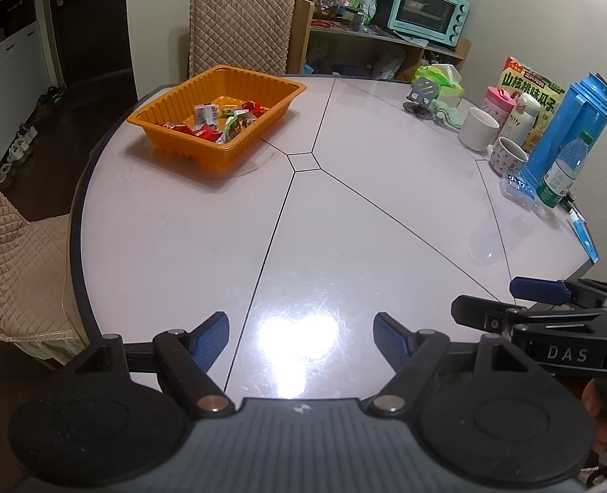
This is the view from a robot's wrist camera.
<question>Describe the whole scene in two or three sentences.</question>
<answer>A gripper with blue pads reaches over a glossy white table with dark lines across its top. An orange basket of small wrapped items sits near the far left edge, while cups, bottles and packets are gathered on the right. Covered chairs stand around the table, and a shelf with a light blue appliance is in the background.</answer>
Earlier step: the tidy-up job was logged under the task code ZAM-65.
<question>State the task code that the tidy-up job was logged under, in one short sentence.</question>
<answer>The task code is ZAM-65.</answer>
<question>Which has the larger depth value, pixel column 416, row 85 or the round table at column 350, row 230?</question>
<answer>Pixel column 416, row 85</answer>
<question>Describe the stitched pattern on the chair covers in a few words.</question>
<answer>Quilted diamond pattern</answer>
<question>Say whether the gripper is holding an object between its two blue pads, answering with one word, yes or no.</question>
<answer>No</answer>
